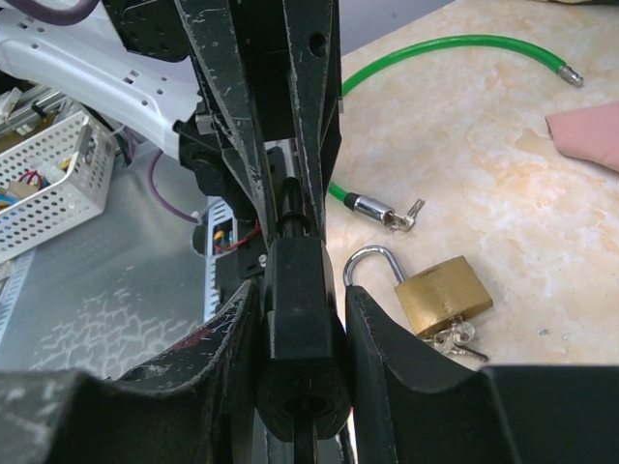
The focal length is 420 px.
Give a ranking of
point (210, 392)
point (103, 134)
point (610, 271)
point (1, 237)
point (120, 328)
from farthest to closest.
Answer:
point (103, 134), point (1, 237), point (120, 328), point (610, 271), point (210, 392)

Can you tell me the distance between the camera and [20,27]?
1.242 feet

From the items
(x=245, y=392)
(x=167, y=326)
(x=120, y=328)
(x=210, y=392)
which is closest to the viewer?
(x=210, y=392)

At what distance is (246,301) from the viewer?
123 millimetres

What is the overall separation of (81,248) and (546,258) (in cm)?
62.0

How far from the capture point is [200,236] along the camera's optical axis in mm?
540

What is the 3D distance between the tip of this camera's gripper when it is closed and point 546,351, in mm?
237

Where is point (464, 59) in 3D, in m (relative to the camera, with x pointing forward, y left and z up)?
(0.528, -0.199, 0.221)

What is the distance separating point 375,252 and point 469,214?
0.097 metres

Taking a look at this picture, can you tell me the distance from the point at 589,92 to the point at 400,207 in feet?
0.736

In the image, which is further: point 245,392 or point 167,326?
point 167,326

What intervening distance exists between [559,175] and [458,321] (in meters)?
0.171

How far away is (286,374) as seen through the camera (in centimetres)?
10.7

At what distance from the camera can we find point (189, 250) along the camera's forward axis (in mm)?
533

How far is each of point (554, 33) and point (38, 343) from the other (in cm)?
75.2

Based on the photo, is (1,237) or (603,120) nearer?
(603,120)

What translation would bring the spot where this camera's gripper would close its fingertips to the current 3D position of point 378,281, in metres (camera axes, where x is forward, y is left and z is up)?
(0.245, -0.065, -0.026)

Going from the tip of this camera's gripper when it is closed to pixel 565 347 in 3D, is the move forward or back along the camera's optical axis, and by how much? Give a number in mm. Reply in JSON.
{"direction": "forward", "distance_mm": 145}

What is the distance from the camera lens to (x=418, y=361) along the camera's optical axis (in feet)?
0.264

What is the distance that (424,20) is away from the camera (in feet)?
2.033

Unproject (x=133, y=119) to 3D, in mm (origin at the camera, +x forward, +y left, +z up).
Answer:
(404, 168, 108)

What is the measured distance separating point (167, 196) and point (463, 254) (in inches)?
17.20

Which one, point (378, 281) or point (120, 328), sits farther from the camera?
point (120, 328)

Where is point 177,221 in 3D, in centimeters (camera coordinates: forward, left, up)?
(57.9, 18.1, 1.4)

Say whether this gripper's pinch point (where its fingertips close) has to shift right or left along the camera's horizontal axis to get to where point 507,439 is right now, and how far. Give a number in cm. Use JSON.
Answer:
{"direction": "right", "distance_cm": 1.8}

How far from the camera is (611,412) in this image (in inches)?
1.23

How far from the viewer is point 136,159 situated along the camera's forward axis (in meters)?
0.740
